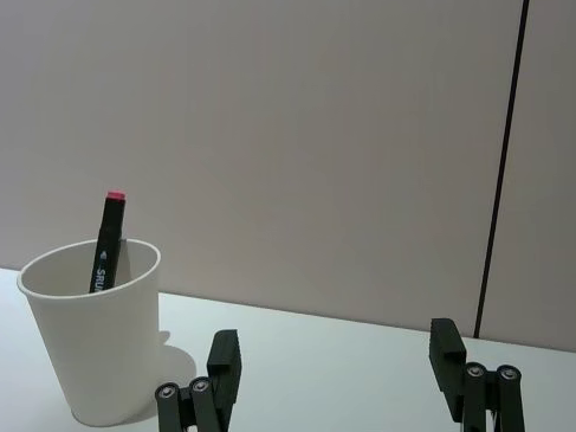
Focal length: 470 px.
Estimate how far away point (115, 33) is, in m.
0.407
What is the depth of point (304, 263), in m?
0.446
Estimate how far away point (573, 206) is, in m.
0.366
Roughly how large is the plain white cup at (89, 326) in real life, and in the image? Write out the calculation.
Real span ≈ 13.1 cm
Edge pixels: (89, 240), (89, 424)
Apparent span = 424 − 240 = 184 px
